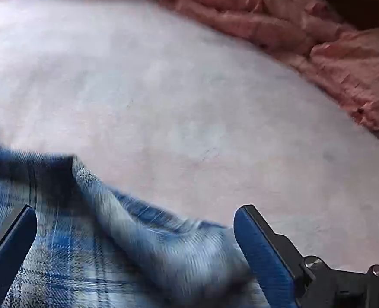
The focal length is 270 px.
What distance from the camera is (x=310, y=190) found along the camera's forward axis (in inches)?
10.48

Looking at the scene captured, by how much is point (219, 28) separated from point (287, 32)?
173mm

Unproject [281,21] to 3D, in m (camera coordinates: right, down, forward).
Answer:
(0.244, -0.318, 0.577)

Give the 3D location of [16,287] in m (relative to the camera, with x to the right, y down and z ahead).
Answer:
(-0.081, 0.070, 0.100)

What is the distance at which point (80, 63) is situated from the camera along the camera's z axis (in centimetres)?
32.1

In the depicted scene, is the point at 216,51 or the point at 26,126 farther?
the point at 216,51

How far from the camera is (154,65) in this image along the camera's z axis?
374 millimetres

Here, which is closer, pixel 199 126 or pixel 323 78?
pixel 199 126

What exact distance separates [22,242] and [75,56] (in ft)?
1.039

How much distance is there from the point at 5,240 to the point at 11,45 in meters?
0.372

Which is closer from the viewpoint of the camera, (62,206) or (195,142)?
(62,206)

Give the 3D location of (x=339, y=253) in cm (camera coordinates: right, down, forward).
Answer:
(14.6, 9.4, 21.0)

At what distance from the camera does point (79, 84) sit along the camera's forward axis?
0.941ft

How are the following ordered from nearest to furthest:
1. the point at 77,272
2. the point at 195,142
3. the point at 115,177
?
the point at 77,272 < the point at 115,177 < the point at 195,142

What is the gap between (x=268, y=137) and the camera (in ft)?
1.037

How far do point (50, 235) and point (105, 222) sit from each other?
0.113 feet

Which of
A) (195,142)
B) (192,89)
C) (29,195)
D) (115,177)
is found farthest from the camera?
(192,89)

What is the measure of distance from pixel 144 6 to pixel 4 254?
0.723m

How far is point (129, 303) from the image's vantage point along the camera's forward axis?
0.390 feet

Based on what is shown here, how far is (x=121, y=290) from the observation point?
12.3cm

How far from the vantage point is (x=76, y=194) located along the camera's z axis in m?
0.158

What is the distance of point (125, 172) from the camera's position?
210 millimetres

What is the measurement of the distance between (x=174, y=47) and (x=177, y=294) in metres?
0.415
